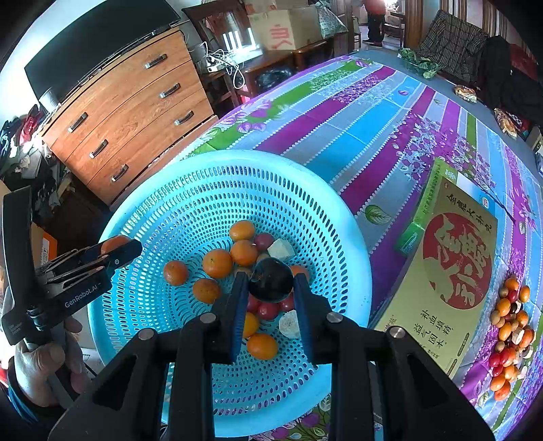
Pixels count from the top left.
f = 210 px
i need the depth for the striped floral cloth at (356,119)
approx. 433mm
Measure point (179,150) to the striped floral cloth at (356,119), straight line.
approx. 921mm
how far between point (304,224) and point (220,98)
approx. 1188mm
Does the camera see point (304,224) at a greater distance than point (213,140)?
no
Quick one: depth of point (408,202)?
approx. 324mm
Point (351,138) vs point (220,98): is the first one nearer the camera?
yes
